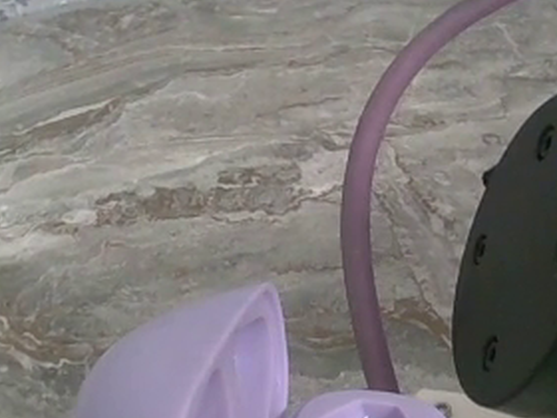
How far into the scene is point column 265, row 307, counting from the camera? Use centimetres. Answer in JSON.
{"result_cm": 9.6}
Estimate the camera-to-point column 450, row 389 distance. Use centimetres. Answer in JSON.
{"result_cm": 35.3}
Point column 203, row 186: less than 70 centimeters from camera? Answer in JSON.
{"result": true}
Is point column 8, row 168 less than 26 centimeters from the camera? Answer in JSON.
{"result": false}
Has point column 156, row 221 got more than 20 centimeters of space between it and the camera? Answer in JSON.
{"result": true}
